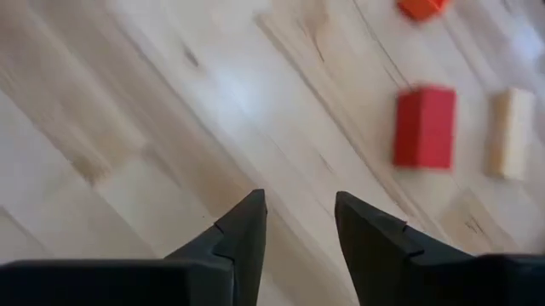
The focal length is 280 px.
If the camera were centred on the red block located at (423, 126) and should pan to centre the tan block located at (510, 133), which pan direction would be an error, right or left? Left
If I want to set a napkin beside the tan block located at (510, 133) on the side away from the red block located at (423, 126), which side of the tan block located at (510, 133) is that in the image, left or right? Right
